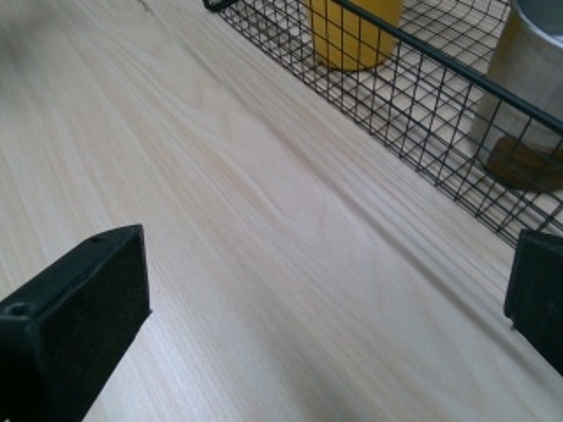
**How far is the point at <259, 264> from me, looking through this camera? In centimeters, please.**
20.2 cm

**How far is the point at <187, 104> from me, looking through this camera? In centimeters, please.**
27.6 cm

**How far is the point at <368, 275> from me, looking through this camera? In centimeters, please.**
19.1 cm

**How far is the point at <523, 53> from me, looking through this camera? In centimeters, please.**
15.3 cm

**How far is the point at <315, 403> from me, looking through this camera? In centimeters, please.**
16.4 cm

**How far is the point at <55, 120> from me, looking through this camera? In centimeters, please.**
28.5 cm

